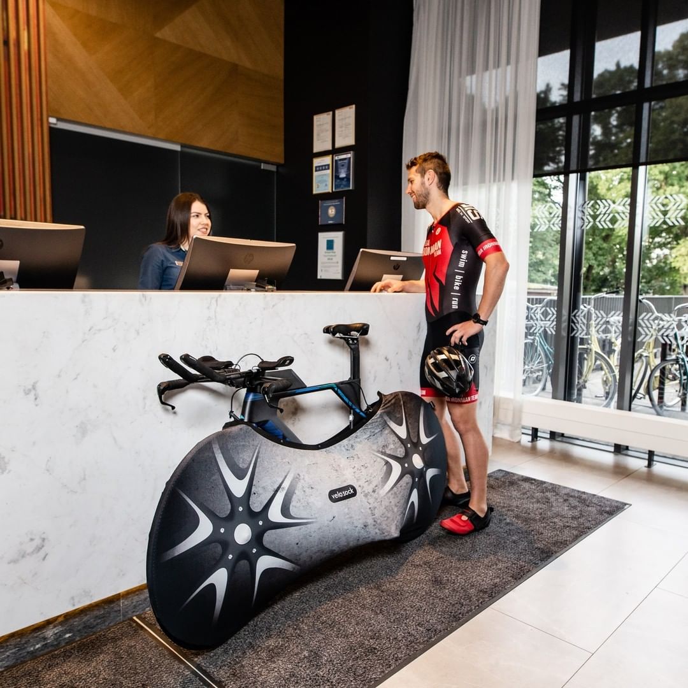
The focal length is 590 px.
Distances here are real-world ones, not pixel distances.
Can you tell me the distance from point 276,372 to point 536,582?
4.08 ft

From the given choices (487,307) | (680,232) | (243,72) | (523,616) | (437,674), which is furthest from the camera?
(243,72)

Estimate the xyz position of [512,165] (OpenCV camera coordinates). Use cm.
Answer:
(122, -129, 426)

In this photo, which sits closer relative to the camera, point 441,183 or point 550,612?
point 550,612

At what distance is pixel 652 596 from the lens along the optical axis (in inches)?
83.7

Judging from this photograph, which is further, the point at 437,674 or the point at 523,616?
the point at 523,616

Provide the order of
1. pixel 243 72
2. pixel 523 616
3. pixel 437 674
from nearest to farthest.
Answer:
pixel 437 674, pixel 523 616, pixel 243 72

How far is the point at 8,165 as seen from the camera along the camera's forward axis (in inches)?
138

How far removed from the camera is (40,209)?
363 centimetres

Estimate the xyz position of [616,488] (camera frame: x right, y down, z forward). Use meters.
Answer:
(1.52, 0.81, 3.30)

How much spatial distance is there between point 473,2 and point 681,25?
1500mm

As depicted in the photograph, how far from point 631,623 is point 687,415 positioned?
2.36m

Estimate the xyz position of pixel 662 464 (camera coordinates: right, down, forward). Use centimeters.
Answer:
(205, 77, 379)

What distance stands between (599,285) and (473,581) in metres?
2.74

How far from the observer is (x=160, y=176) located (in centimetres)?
436

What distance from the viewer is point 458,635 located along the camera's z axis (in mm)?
1860

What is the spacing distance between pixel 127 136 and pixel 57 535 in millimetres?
3247

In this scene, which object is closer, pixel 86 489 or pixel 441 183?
pixel 86 489

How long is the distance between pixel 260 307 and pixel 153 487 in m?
0.73

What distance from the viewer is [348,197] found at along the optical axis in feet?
15.4

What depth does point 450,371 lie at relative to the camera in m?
2.39

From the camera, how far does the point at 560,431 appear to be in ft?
13.5

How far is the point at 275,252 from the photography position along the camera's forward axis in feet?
8.33
